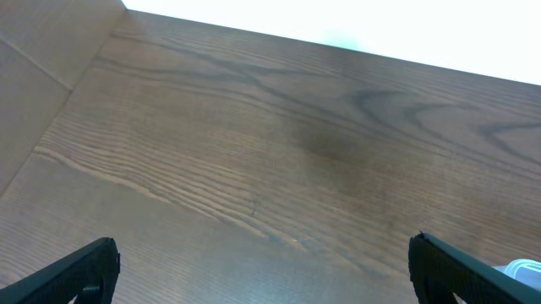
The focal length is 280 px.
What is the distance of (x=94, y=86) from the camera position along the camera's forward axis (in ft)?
1.719

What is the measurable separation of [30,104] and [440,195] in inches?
26.44

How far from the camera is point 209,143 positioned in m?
0.454

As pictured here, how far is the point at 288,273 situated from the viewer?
0.369 metres

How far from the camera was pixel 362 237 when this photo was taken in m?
0.376

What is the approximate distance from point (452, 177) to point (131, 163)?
49.8 centimetres

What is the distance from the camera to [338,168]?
0.415 m

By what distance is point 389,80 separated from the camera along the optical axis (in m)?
0.461

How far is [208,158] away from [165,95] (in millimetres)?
157

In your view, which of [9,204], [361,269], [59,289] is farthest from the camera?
[9,204]

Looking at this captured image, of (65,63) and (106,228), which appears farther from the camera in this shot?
(65,63)

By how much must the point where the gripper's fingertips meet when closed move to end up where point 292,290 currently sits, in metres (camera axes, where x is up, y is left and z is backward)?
(-0.149, -0.027, -0.266)

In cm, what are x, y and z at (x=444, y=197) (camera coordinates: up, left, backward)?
(-6.3, -24.2, -38.3)

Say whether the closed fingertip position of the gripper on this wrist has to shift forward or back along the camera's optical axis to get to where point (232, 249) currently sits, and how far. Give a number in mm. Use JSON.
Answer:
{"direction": "forward", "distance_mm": 293}

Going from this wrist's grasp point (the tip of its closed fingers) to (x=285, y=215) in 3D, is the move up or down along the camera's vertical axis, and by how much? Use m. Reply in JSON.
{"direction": "down", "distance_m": 0.058}

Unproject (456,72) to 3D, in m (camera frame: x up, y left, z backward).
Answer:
(0.134, -0.306, -0.453)

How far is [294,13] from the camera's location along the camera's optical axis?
0.460 metres

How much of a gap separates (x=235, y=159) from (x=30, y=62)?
376 millimetres

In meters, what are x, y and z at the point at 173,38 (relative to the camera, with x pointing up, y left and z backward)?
(0.229, 0.198, -0.549)

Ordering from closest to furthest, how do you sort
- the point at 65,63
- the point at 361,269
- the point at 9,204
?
the point at 361,269 < the point at 9,204 < the point at 65,63

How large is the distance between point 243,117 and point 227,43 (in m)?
0.169

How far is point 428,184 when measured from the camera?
0.392 meters

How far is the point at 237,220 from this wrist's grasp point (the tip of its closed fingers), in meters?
0.318

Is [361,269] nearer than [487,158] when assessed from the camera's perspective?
Yes

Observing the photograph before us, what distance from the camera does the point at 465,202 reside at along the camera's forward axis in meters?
0.378

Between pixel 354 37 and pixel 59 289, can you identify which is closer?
pixel 59 289

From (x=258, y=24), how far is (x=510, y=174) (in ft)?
1.548
